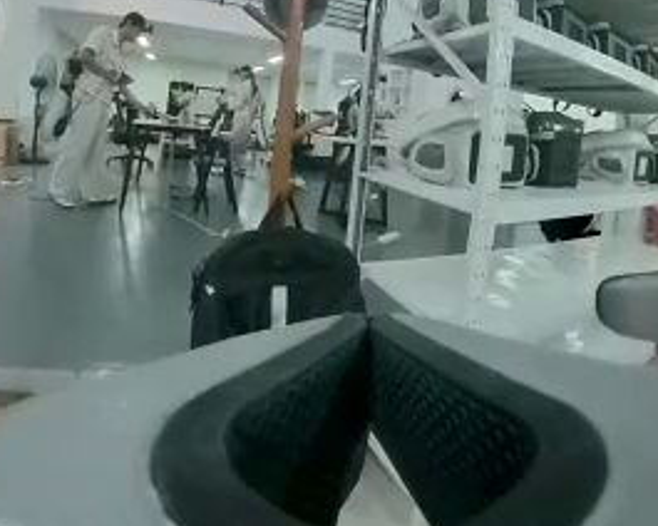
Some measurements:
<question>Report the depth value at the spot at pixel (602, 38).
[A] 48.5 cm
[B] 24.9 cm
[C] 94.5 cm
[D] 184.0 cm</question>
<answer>C</answer>
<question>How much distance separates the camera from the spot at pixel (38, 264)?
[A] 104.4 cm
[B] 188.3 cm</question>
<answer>B</answer>
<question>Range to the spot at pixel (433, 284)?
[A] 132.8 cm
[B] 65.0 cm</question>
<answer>A</answer>
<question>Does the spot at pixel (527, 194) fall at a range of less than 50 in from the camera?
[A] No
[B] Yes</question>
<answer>B</answer>
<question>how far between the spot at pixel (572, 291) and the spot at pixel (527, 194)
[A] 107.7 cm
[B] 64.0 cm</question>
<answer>B</answer>
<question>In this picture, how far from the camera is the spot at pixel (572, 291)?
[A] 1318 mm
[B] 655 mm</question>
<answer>A</answer>
